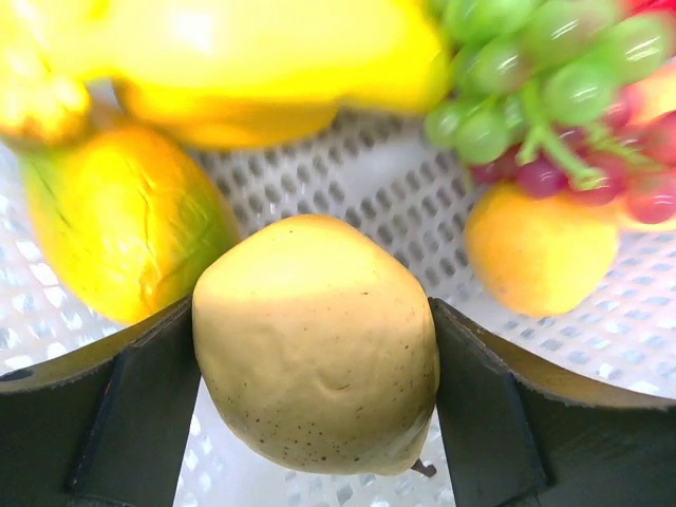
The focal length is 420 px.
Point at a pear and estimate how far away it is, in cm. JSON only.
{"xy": [317, 338], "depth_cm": 10.4}
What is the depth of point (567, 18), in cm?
13.1
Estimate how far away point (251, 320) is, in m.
0.107
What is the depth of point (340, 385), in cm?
10.4
